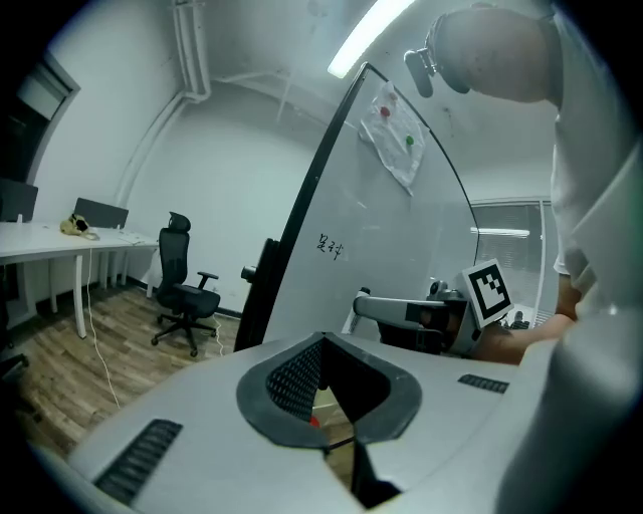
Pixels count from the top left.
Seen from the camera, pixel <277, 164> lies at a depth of 73.9 inches.
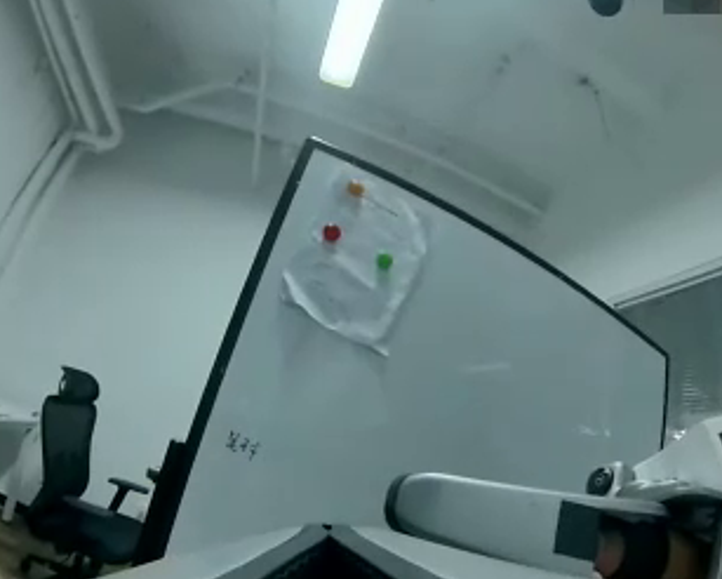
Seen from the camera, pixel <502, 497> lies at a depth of 4.2 inches.
